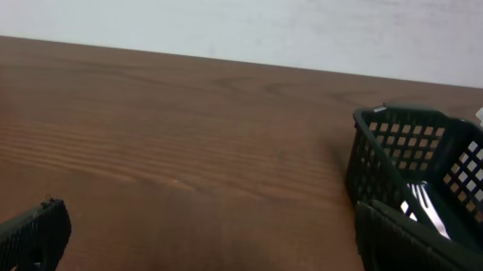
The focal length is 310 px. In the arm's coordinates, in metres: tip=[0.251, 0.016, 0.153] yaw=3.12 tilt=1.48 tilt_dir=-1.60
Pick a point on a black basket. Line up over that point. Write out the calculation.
Black basket: at (422, 147)
Spot straight below the gripper: below the image
Gap right in the image: about 0.244 m
Gap up in the image: about 0.200 m
Image right, in the arm's axes = (cos(yaw), sin(yaw)) = (cos(3.12), sin(3.12)) = (-1.000, 0.022)
Image up, in the arm's axes = (-sin(yaw), cos(yaw)) = (-0.022, -1.000)
Move = gap right * image right + gap up * image up = 0.244 * (-1.000, 0.022) + 0.200 * (-0.022, -1.000) = (-0.248, -0.195) m
New position = tip + move = (0.251, 0.016) + (-0.248, -0.195) = (0.003, -0.179) m
Distance to move = sqrt((-0.248)^2 + (-0.195)^2) = 0.315 m
Already lined up (within 0.02 m)? 0.315 >= 0.02, so no
